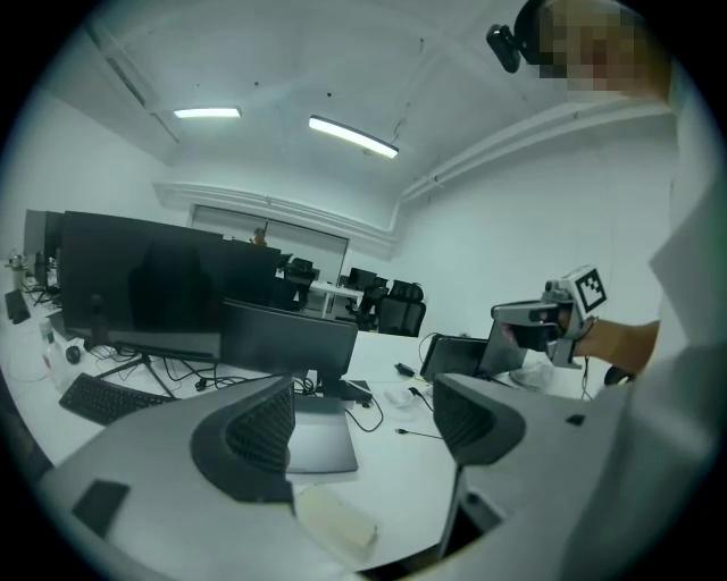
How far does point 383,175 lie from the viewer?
10.179ft

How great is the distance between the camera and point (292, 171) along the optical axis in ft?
9.54

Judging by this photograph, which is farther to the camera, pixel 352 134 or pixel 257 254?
pixel 352 134

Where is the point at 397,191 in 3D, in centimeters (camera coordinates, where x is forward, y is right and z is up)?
(356.2, 70.5, 228.7)

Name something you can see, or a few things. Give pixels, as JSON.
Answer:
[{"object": "glasses case", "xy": [333, 519]}]

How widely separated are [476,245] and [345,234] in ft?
8.66

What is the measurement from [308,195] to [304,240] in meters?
0.93

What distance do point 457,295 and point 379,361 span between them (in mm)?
1468

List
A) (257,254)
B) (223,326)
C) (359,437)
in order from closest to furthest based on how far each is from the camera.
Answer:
(359,437) → (223,326) → (257,254)

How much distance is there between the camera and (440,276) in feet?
7.45

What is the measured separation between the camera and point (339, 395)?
547 mm

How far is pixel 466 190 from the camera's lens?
6.645 ft

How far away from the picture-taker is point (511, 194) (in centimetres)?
135.7

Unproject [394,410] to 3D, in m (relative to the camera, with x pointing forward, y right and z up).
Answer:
(0.558, 0.107, -0.450)

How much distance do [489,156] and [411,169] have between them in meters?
1.66

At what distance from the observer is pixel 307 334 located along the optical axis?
1.841 ft

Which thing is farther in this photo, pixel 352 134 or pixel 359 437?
pixel 352 134

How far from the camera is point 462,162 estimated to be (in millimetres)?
1779
